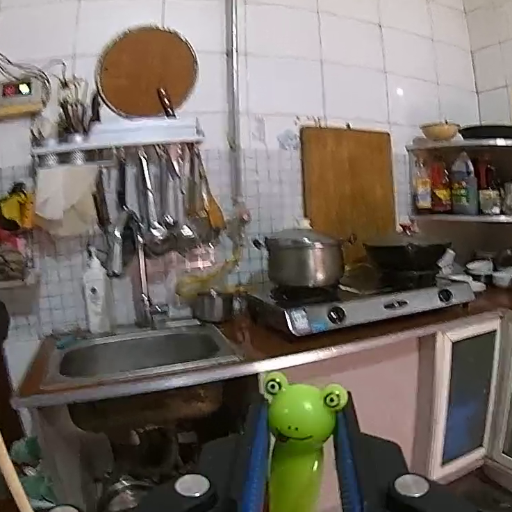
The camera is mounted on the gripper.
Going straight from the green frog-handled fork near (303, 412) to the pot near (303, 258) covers 114.8 centimeters.
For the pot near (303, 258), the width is 24.3 centimeters.
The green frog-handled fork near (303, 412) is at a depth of 10.4 centimeters.
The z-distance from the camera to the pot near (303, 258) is 124.5 centimeters.
